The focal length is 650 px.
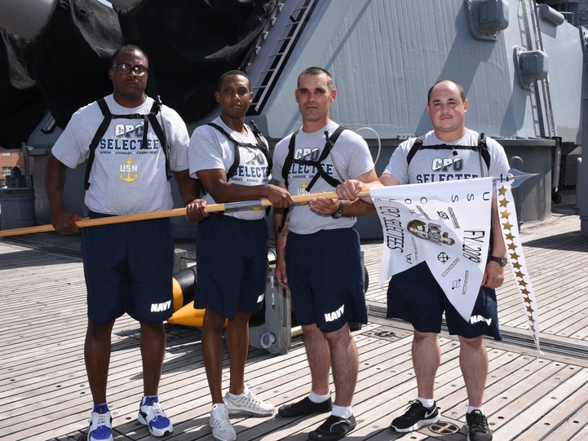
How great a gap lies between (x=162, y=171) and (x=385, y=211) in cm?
117

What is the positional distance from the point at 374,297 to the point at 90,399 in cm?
346

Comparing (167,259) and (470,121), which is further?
(470,121)

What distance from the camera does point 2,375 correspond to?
444 cm

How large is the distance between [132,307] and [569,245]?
8431 mm

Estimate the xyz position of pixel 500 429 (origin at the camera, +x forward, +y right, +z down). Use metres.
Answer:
(3.42, 1.07, 1.09)

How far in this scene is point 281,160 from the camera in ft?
11.2

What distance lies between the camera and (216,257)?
3.31 meters

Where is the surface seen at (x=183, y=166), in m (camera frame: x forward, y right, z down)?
(3.45, -0.58, -0.29)

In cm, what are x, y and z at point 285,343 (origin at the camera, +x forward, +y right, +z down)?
(475, -6, 90)

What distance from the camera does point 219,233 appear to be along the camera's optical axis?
3313 millimetres

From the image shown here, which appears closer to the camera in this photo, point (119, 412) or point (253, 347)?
point (119, 412)

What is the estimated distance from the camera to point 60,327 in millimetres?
5750

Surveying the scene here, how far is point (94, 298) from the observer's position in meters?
3.27

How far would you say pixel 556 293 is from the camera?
6.76m

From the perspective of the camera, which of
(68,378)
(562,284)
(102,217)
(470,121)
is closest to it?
(102,217)

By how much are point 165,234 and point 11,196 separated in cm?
1214

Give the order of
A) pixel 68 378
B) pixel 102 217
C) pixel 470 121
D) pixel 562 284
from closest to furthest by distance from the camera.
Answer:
1. pixel 102 217
2. pixel 68 378
3. pixel 562 284
4. pixel 470 121

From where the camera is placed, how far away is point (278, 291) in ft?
15.3

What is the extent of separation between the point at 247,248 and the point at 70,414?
1.47 metres

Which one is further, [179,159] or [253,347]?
[253,347]

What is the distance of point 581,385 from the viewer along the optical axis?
13.4ft

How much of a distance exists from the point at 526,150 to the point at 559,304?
695 centimetres
